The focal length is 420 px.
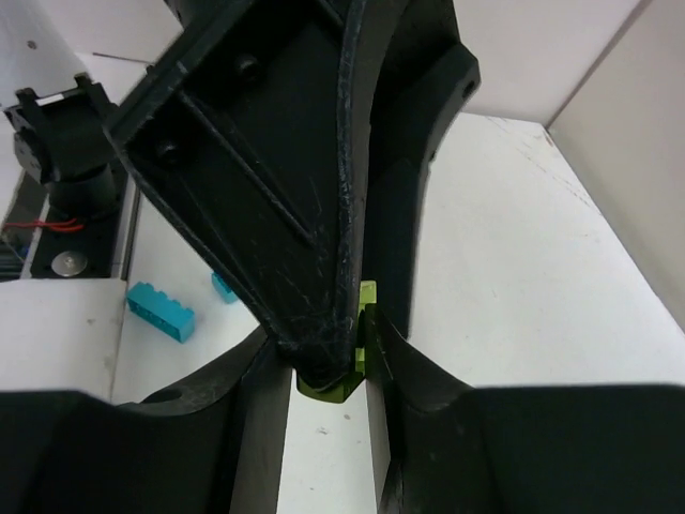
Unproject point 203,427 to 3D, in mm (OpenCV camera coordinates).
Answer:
(-17, 20, 51)

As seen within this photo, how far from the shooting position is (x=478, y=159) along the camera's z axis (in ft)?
2.30

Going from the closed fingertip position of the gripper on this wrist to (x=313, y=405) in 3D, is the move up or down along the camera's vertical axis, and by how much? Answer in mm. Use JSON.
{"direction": "down", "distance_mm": 117}

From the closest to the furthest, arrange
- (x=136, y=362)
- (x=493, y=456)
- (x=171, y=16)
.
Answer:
(x=493, y=456)
(x=136, y=362)
(x=171, y=16)

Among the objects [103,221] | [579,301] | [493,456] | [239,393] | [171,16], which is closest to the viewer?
[493,456]

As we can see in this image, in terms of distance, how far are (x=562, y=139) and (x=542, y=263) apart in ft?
1.21

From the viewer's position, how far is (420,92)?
17.0 centimetres

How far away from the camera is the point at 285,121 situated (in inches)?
4.05

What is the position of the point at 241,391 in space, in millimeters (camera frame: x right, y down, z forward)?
(-19, 24, 77)

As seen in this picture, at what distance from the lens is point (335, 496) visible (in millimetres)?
354

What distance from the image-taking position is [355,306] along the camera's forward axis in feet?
0.34

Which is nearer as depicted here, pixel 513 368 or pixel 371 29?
pixel 371 29

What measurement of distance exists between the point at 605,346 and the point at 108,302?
57.0 centimetres

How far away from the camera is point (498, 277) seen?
54.9 centimetres

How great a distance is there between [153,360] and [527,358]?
39.8 centimetres

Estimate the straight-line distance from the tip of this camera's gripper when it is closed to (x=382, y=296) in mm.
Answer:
29

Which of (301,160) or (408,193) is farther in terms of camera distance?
(408,193)

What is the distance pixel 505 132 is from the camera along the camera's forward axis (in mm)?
775

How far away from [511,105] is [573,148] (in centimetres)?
14.2

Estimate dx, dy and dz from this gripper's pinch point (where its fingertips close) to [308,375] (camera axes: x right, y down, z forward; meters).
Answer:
(-0.004, 0.010, -0.043)

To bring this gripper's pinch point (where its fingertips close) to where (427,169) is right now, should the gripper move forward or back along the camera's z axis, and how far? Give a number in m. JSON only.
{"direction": "forward", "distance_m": 0.025}

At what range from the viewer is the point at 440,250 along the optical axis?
21.86 inches

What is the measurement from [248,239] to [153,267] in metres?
0.38

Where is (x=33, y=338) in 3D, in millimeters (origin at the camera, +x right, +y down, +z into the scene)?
(-275, 70, 370)

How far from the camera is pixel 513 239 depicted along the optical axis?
60.1 cm

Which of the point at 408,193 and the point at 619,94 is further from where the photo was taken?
the point at 619,94

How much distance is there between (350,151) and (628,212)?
74.6 centimetres
